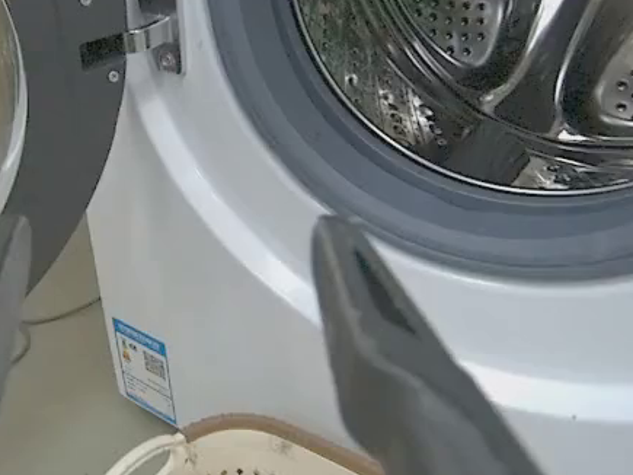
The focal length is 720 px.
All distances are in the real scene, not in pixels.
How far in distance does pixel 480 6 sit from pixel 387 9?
10.2 centimetres

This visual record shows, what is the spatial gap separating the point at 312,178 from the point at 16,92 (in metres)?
0.206

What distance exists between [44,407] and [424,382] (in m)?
0.777

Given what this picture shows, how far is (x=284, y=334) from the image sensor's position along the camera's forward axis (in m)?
0.555

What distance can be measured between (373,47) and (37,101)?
1.526 ft

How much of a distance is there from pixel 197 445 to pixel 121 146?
0.244 m

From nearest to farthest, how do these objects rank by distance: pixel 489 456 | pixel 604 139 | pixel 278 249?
pixel 489 456
pixel 278 249
pixel 604 139

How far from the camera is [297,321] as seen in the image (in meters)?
0.538

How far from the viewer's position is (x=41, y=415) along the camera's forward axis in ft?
2.489

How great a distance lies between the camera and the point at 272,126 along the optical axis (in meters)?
0.490

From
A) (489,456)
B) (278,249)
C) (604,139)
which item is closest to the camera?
(489,456)

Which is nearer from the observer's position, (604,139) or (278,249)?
(278,249)

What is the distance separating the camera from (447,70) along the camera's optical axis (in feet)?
2.683

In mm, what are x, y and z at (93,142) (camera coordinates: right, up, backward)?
(-150, 65, -464)

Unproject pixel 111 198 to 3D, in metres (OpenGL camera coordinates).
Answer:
(-0.174, 0.032, -0.589)

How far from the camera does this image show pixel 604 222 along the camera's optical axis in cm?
41.8

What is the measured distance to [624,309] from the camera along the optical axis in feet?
1.406

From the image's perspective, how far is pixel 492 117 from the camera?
2.674 feet

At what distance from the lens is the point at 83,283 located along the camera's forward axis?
955 mm

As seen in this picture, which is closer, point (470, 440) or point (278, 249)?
point (470, 440)

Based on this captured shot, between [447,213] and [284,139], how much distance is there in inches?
4.53

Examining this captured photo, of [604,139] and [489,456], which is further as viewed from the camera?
[604,139]

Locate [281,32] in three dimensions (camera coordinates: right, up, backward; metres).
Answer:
(-0.024, 0.143, -0.496)
